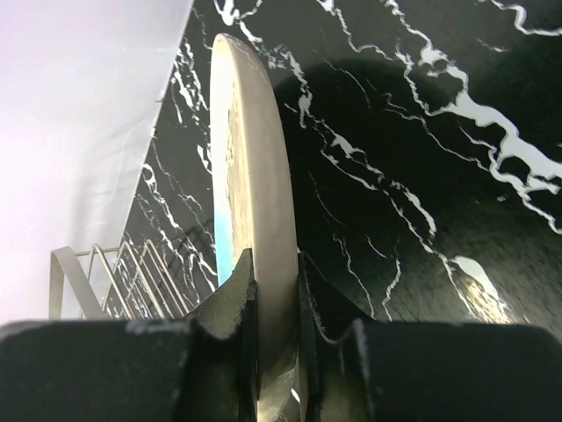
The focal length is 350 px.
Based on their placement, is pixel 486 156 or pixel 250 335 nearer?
pixel 250 335

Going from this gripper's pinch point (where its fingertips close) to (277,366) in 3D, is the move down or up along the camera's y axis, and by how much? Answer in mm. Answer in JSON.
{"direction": "down", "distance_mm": 26}

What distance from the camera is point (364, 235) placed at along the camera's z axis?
211 millimetres

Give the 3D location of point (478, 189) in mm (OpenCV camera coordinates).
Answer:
(92, -12, 161)

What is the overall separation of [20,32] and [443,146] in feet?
0.896

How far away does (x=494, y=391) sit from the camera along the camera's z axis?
0.029 metres

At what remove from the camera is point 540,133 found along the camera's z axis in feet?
0.461

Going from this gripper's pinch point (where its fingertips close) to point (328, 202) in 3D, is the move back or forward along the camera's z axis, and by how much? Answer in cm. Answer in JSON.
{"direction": "forward", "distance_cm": 7.6}

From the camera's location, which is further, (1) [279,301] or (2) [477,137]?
(2) [477,137]

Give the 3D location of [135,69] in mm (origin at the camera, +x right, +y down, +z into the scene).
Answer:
(-130, -128, 299)

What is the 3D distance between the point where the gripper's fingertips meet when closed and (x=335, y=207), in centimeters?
8.4

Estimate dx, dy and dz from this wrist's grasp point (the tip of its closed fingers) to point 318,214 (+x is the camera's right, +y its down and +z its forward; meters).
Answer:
(0.025, -0.019, 0.085)

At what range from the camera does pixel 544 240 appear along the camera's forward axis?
0.148 m

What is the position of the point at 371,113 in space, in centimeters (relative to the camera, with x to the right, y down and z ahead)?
(4.8, -5.6, 19.1)

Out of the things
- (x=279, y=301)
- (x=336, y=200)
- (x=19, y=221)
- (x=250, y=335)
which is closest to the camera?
(x=250, y=335)

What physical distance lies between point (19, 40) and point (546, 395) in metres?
0.312

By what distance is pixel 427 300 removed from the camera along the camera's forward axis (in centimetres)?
19.2

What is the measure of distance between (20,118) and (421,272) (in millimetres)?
317

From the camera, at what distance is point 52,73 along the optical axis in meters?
0.258

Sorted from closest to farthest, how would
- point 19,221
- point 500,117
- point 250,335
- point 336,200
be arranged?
point 250,335 < point 500,117 < point 336,200 < point 19,221

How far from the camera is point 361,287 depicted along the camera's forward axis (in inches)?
8.76

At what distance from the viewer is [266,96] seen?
114 mm

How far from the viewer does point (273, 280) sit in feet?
0.336

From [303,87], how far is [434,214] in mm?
112

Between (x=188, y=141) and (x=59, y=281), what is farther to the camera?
(x=59, y=281)

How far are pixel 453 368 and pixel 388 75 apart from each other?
177mm

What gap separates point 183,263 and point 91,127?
16.6 cm
